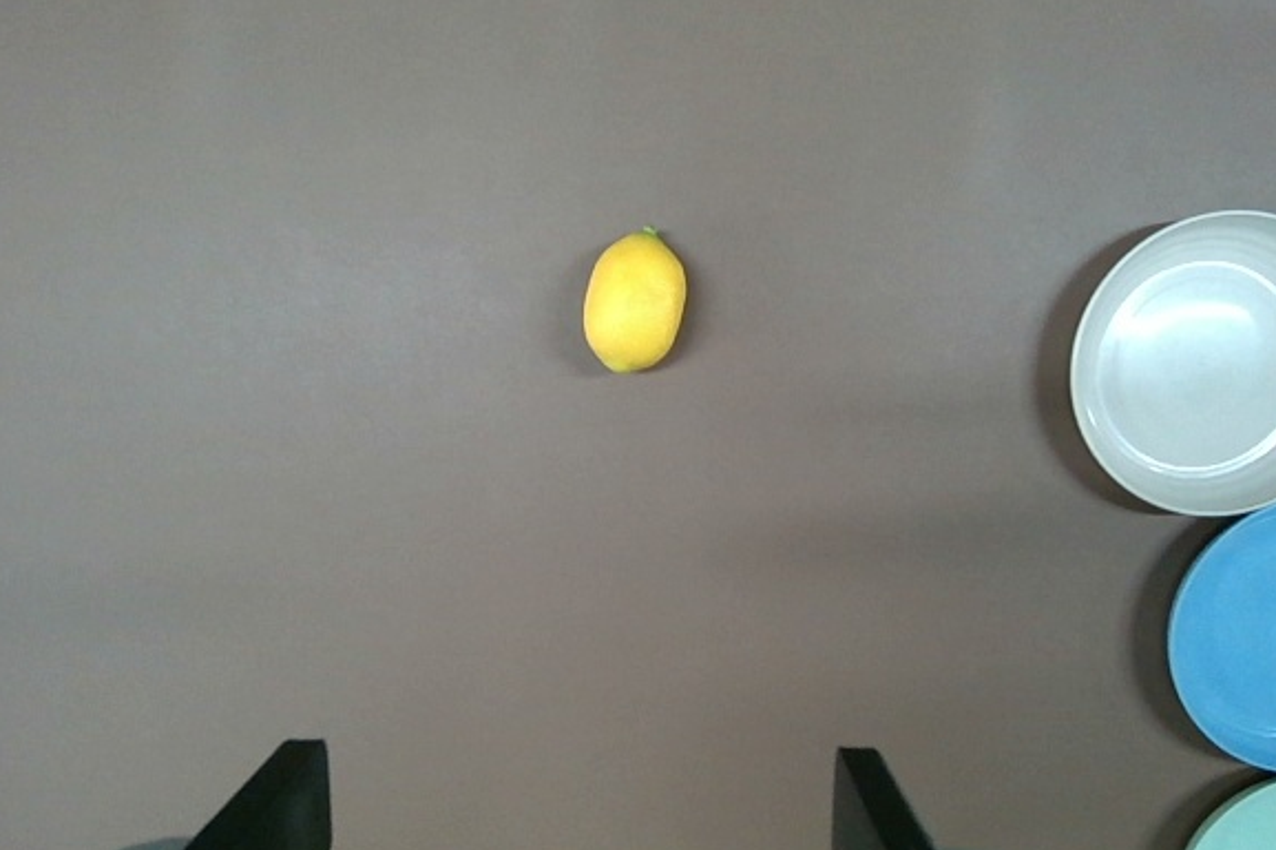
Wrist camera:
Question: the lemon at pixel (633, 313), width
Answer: roughly 6.0 cm

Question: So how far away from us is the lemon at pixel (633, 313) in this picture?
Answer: roughly 52.2 cm

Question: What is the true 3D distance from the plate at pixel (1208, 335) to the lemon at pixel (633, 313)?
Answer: roughly 38.3 cm

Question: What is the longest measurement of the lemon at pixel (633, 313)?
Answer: roughly 8.4 cm

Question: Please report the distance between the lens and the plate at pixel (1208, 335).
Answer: roughly 56.3 cm

